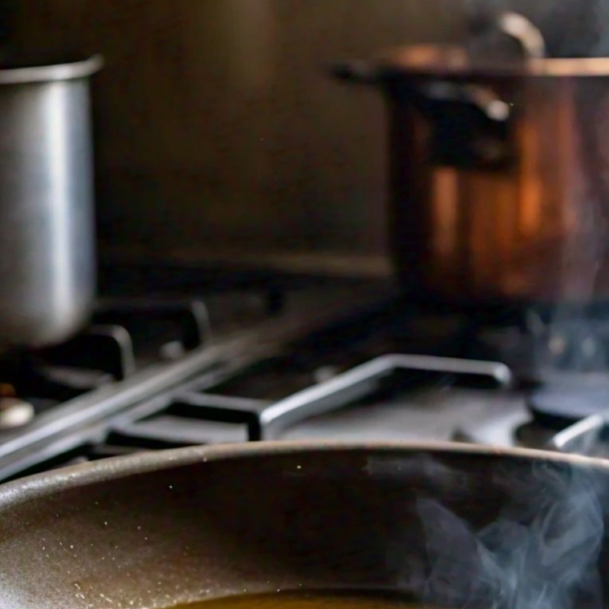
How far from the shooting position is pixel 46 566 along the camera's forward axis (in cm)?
70

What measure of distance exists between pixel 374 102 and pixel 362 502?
82 cm

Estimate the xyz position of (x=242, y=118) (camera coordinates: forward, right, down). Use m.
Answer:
(1.56, -0.07, -0.21)

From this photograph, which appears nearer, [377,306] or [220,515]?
[220,515]

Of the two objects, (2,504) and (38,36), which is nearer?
(2,504)

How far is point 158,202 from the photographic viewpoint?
1610 mm

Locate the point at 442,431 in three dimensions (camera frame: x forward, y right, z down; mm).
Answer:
(978, 100, 92)

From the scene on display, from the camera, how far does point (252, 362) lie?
3.74ft

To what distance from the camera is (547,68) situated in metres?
1.16

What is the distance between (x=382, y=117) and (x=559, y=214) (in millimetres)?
394

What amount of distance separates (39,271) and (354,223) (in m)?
0.57

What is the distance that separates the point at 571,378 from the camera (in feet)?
3.49

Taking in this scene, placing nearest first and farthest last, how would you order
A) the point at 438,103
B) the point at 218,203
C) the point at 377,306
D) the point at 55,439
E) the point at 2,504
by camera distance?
the point at 2,504
the point at 55,439
the point at 438,103
the point at 377,306
the point at 218,203

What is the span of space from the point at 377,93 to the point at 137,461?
0.86 meters

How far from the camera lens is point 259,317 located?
1.28 meters

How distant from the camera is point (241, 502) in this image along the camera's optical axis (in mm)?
757

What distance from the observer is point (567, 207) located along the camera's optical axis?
1.16m

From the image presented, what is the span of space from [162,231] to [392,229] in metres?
0.42

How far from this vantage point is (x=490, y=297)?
119 cm

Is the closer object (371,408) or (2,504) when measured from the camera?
(2,504)

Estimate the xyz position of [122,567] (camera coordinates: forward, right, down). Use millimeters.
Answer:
(730, -98, 141)

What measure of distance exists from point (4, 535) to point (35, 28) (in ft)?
3.37

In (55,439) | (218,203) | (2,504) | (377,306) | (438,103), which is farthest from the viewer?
(218,203)
